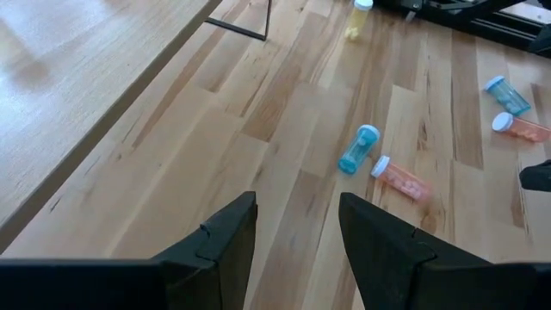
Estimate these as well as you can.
1. If y coordinates were measured upward from the bottom edge of the photo, which of the pink bottle seen at column 387, row 172 or the yellow bottle seen at column 356, row 27 would have the larger y?
The yellow bottle.
2. To get the blue bottle seen at column 353, row 158 closer to the gripper, should someone slide it left or right in the camera image?
Left.
3. If you pan a magnifier upward starting at the photo's bottom edge, which of the yellow bottle seen at column 356, row 27 or the pink bottle seen at column 387, row 172 does it pass over first?
The pink bottle.
